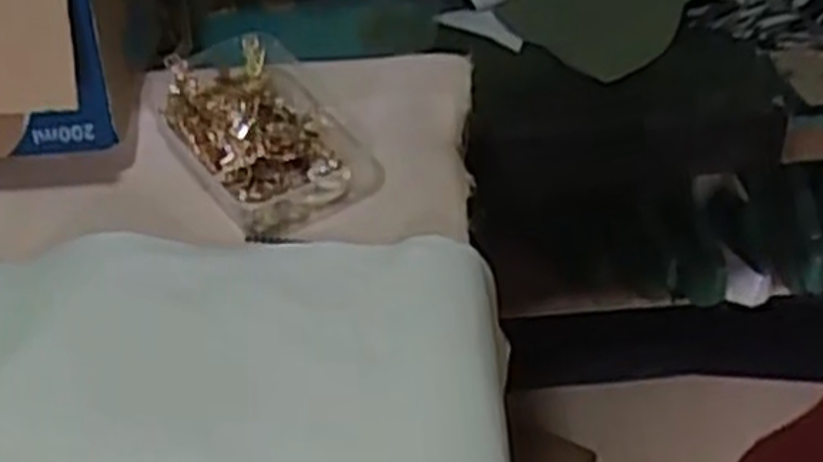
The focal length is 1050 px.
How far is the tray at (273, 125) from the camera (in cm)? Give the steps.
Endpoints: (182, 58), (321, 219)
True size: about 16.2 cm
Size in the image = sqrt((321 - 182)^2 + (219 - 58)^2) = 213 px
Distance = focal length * true size / size in the image = 1050 * 16.2 / 213 = 79.9 cm
